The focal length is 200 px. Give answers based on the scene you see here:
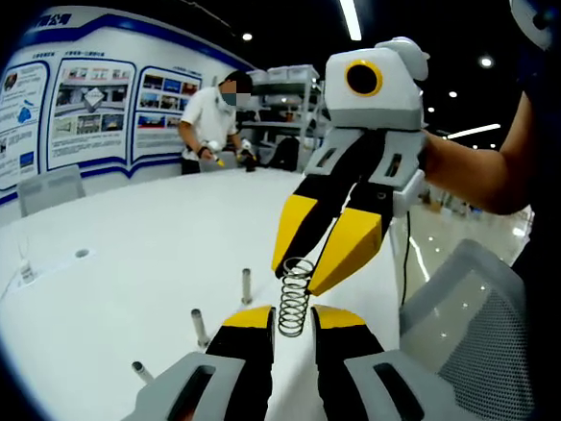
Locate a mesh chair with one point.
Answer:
(475, 349)

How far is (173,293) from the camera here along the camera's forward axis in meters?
0.27

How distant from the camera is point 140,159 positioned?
6.135 ft

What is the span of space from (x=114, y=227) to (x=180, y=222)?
0.21 metres

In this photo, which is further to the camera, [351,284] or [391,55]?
[351,284]

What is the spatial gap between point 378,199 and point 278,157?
2.31 m

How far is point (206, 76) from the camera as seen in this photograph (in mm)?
2289

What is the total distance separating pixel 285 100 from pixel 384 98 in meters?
3.14

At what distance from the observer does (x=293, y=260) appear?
0.344ft

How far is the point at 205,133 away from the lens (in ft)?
4.34

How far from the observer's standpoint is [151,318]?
0.21 meters

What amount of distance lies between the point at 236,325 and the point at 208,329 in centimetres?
18.7

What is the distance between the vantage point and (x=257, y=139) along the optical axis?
2.99 metres

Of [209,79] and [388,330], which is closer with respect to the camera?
[388,330]

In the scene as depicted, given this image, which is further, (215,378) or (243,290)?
(243,290)

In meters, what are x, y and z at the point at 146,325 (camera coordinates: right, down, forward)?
(-0.182, 0.153, 0.197)

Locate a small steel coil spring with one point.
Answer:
[294,301]

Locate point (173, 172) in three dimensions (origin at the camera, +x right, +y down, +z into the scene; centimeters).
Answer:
(-140.2, -49.3, 236.9)

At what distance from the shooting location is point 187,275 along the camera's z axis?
321 millimetres
